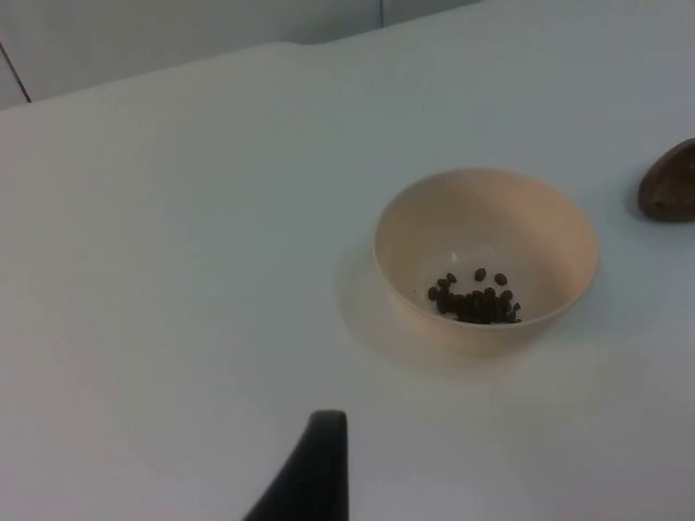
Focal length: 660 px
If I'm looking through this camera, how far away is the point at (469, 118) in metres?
That's 0.640 m.
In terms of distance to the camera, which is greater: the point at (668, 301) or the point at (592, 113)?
The point at (592, 113), by depth.
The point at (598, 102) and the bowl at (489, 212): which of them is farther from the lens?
The point at (598, 102) is the more distant one.
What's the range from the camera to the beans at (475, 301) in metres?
Estimated at 0.490 m.
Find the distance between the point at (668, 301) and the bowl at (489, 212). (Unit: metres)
Approximately 0.143 m.
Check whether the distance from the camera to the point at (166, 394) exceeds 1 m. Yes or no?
no
